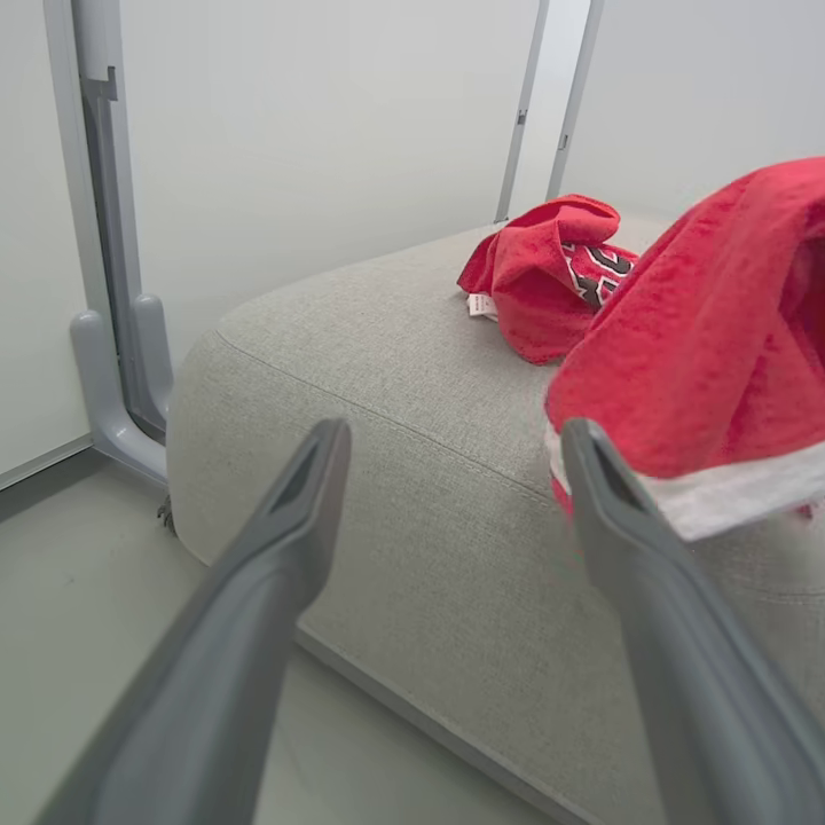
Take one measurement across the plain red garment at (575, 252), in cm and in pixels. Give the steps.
True span ≈ 12.3 cm
Opposite edges: (497, 320), (618, 216)
Apparent span = sqrt((618 - 497)^2 + (320 - 216)^2) = 160 px
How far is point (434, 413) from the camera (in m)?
0.383
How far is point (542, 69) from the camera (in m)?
1.313
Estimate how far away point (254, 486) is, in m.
0.431
